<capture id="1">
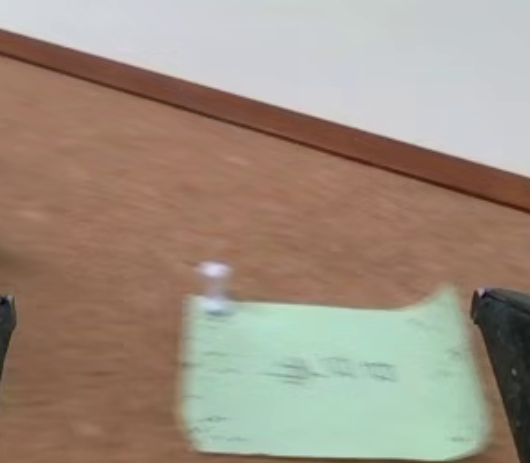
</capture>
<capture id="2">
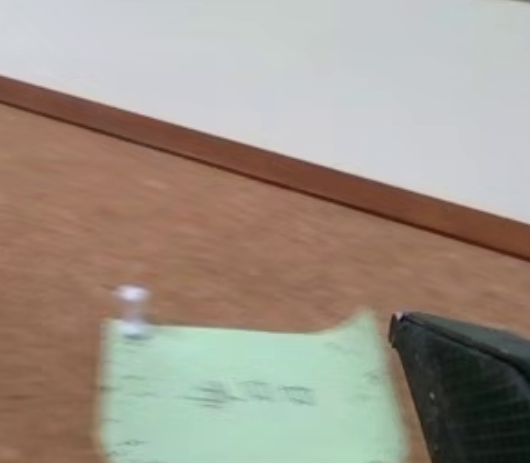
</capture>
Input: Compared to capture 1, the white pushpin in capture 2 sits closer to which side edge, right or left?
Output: left
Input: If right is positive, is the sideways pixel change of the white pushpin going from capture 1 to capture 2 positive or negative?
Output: negative
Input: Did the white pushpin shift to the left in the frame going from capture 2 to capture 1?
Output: no
